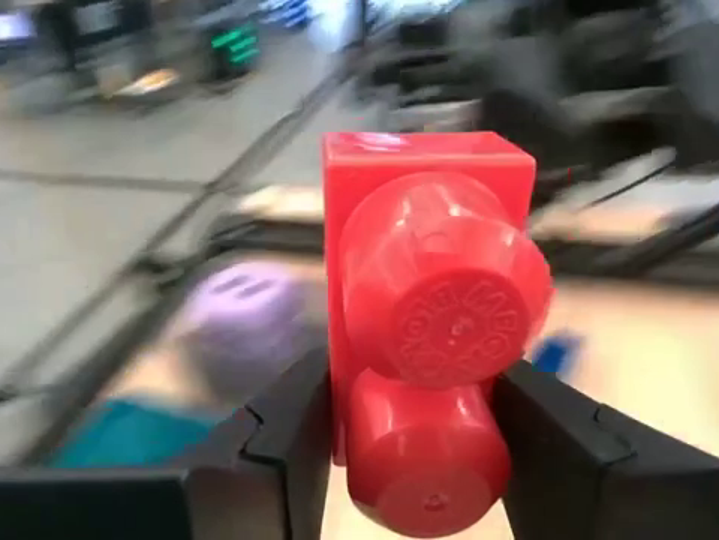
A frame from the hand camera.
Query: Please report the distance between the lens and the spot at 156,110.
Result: about 4.07 m
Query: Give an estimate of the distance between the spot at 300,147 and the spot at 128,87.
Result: about 1.90 m
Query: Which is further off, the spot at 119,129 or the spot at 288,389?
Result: the spot at 119,129
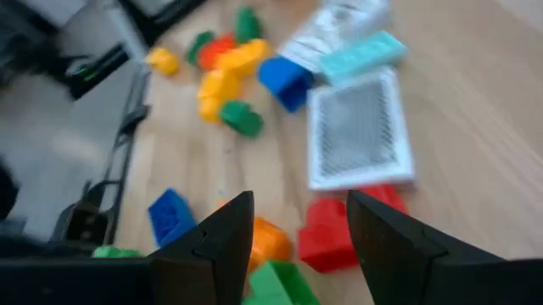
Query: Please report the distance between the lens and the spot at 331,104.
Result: about 0.21 m
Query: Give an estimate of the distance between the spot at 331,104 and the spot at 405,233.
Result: about 0.16 m
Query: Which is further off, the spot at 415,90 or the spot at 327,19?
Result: the spot at 327,19
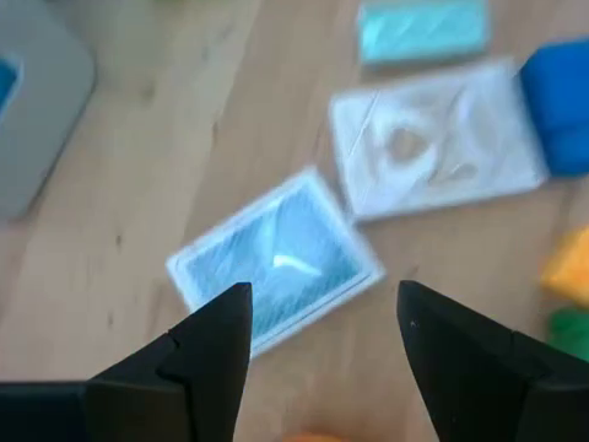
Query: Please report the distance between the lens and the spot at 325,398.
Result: about 0.20 m
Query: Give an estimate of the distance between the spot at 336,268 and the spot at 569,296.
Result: about 0.11 m
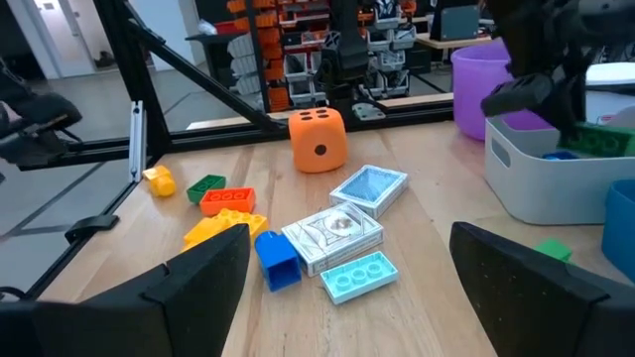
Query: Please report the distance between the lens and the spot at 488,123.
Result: about 0.39 m
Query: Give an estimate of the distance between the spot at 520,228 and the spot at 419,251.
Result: about 0.12 m
